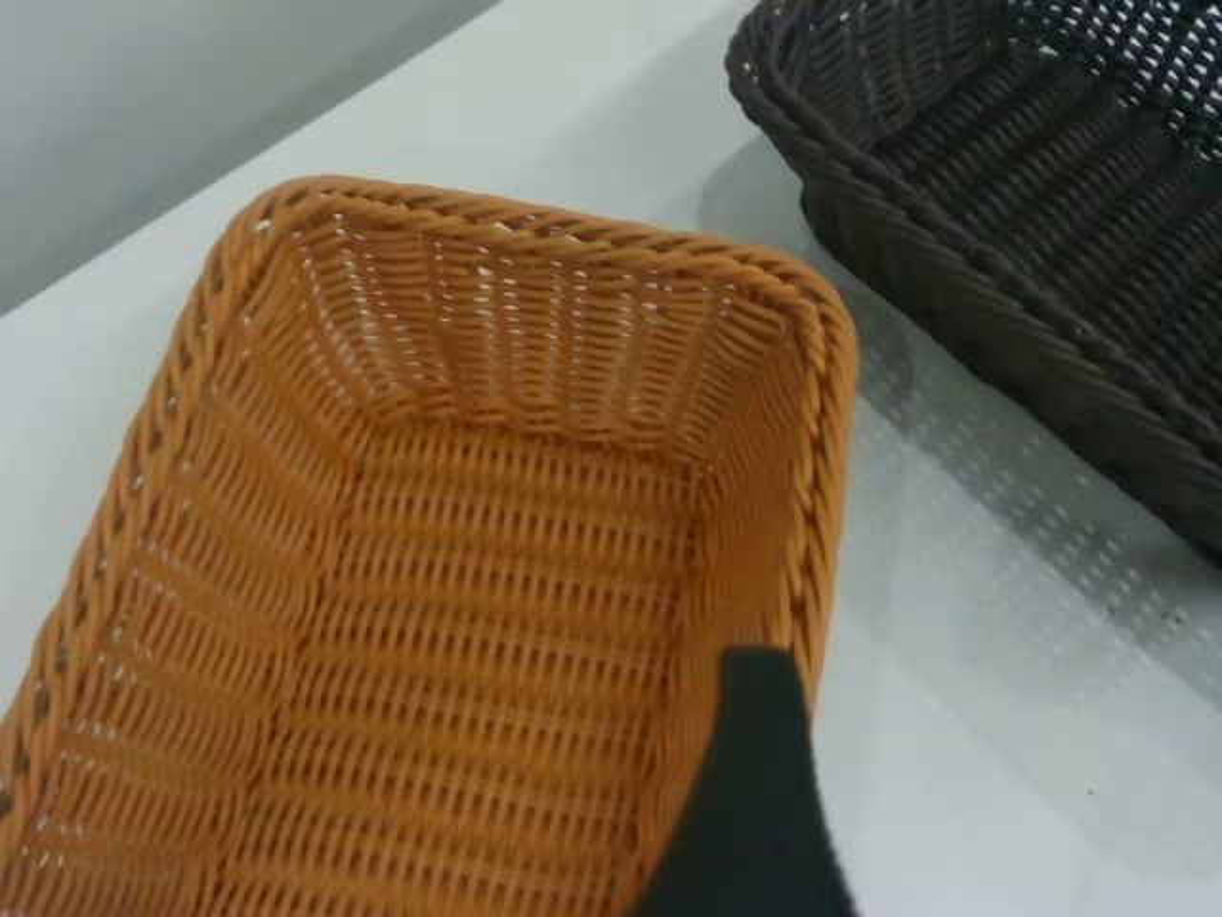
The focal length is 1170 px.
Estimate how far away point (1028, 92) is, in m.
0.478
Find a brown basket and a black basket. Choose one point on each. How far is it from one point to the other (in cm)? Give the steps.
Brown basket: at (478, 612), depth ~ 38.1 cm
Black basket: at (1032, 211), depth ~ 45.2 cm
Difference in the image plane ~ 25.1 cm
Depth difference = 45.2 - 38.1 = 7.1 cm
Distance = sqrt(difference in the image plane**2 + depth difference**2) = sqrt(25.1**2 + 7.1**2) = 26.1 cm
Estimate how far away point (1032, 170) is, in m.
0.460
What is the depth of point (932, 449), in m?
0.413
